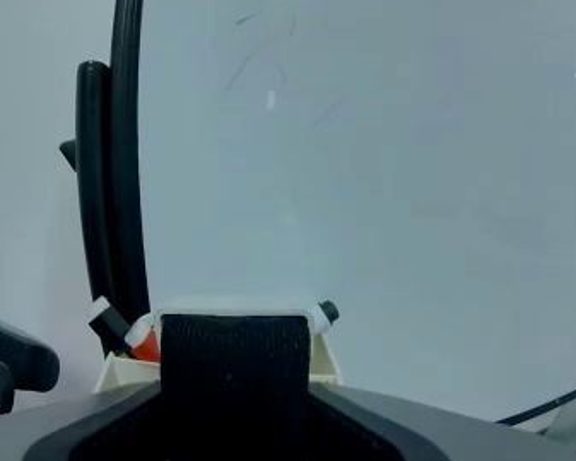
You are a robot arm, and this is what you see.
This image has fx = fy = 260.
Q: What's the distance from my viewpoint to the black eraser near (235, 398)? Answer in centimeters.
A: 7.9
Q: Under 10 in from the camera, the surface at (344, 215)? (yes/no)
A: yes
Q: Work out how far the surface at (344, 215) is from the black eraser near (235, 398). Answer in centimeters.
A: 11.4
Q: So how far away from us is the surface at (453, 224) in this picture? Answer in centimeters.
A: 16.1
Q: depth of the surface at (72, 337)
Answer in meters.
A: 0.162
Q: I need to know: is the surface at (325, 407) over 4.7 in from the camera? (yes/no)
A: no
